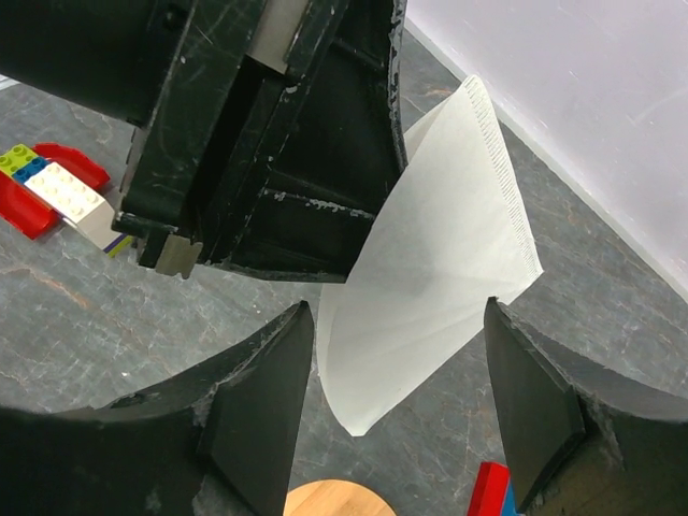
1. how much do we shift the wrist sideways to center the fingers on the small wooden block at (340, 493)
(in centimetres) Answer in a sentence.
Taken left-right from the claw, the small wooden block at (340, 493) is located 4.4 centimetres to the left.
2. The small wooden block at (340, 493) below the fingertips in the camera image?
Yes.
